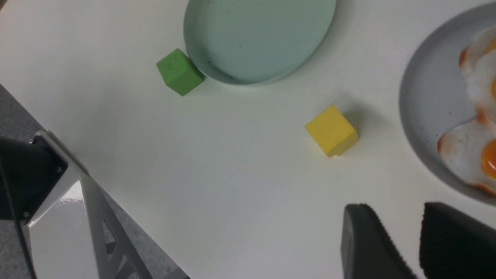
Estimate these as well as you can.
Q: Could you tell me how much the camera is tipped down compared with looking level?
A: 63 degrees
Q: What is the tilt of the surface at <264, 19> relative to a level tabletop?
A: 1 degree
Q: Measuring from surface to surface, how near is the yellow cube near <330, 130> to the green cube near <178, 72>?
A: 0.154 meters
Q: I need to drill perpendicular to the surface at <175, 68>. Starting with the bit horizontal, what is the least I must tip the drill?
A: 89 degrees
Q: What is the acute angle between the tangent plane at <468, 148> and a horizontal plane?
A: 3 degrees
